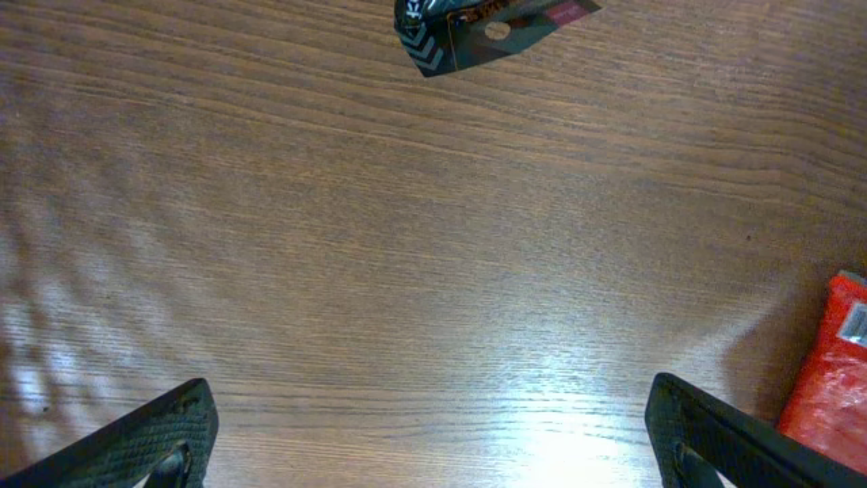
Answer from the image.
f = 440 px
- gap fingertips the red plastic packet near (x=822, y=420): 30.3 centimeters.
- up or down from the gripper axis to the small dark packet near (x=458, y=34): Up.
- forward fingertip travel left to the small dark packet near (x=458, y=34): 12.1 centimeters.
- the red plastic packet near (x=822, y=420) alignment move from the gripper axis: 23.8 centimeters to the right, then 14.2 centimeters down.
